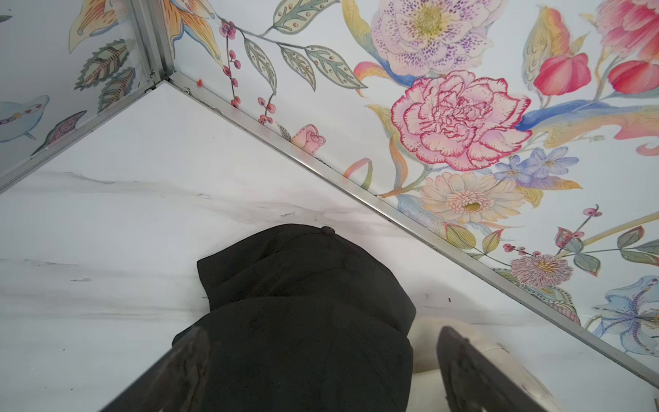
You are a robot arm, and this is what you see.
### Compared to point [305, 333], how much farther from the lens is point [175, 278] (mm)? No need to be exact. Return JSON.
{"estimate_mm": 95}

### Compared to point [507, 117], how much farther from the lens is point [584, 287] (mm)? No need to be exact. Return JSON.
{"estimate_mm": 140}

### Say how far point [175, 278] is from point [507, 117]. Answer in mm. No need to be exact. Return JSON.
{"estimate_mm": 415}

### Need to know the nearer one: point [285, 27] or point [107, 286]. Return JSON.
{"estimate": "point [107, 286]"}

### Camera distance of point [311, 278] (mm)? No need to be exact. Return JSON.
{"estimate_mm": 226}

